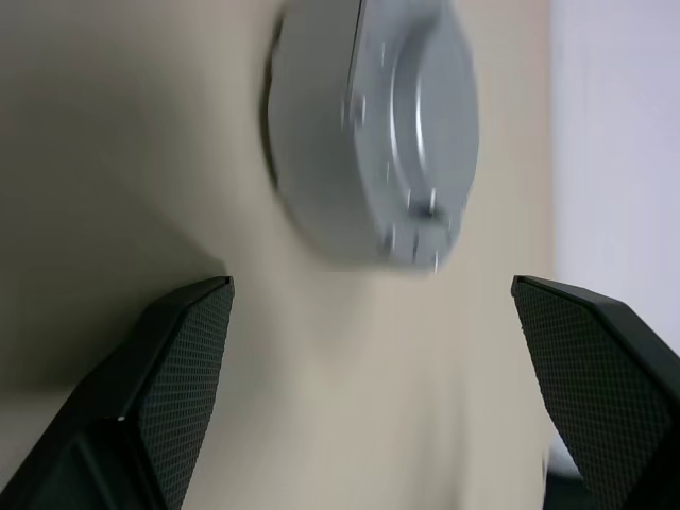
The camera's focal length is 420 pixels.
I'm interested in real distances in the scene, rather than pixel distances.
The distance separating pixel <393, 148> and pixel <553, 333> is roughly 5.2 cm.
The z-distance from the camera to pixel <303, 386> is 12.2 cm.
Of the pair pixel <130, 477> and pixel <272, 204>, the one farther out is pixel <272, 204>.
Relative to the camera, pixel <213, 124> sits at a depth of 9.1 cm.
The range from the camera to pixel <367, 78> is 8.7 cm.
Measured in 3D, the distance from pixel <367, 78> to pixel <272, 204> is 4.0 cm.
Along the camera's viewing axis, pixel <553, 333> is 8.4 cm out.
